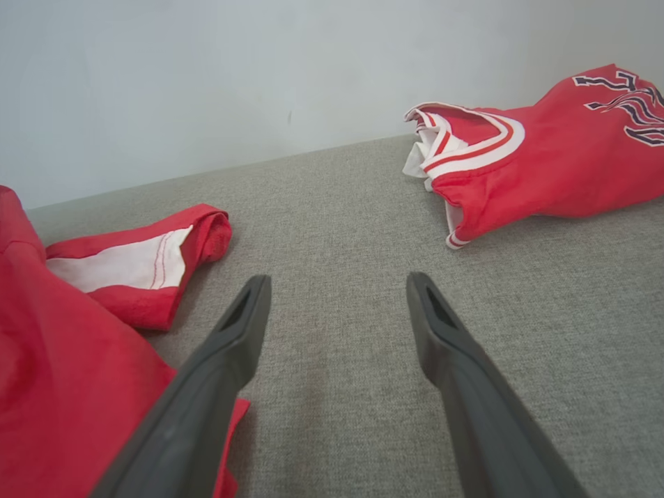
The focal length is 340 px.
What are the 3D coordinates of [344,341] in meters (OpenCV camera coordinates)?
(0.006, 0.043, 0.159)

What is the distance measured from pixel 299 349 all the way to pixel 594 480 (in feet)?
0.390

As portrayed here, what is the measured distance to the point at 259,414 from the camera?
14.3 cm

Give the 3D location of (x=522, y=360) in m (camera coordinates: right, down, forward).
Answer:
(0.077, 0.045, 0.135)

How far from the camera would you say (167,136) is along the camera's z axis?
1.687 ft

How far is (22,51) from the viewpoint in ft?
1.479

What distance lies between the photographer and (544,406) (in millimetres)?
121

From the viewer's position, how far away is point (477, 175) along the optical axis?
188mm

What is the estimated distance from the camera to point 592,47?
16.22 inches

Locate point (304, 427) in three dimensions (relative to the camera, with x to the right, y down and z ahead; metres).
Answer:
(-0.011, 0.070, 0.136)

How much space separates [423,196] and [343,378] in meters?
0.139

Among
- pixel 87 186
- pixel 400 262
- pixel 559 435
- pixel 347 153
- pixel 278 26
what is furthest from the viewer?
pixel 87 186

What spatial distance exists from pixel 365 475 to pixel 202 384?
0.081m

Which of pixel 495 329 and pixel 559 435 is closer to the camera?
pixel 559 435

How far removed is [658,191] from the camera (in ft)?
0.574

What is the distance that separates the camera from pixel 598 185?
0.173 metres

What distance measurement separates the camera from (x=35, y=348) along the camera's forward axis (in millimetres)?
175

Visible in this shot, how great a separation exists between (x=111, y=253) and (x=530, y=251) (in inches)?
9.51

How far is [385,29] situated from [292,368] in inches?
16.90

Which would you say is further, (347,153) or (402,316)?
(347,153)

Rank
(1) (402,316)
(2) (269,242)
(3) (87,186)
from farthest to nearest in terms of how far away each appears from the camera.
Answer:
(3) (87,186) → (2) (269,242) → (1) (402,316)

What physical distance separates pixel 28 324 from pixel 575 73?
0.612 m
